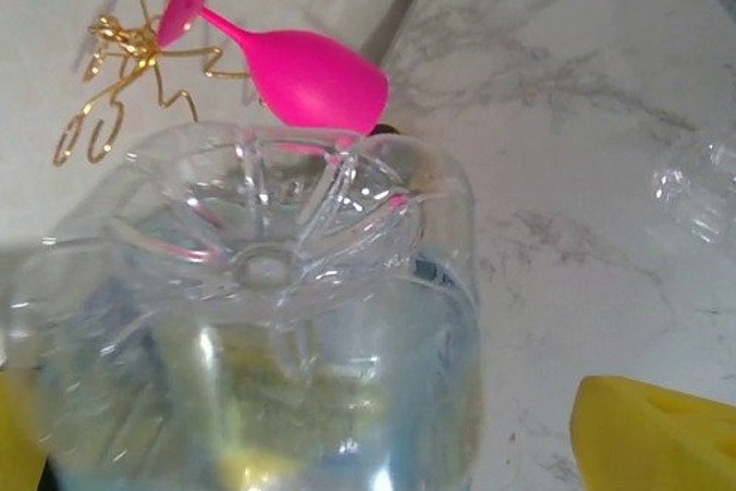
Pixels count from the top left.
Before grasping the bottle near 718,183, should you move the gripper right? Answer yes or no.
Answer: yes
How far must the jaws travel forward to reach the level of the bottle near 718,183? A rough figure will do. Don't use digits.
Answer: twenty-eight centimetres
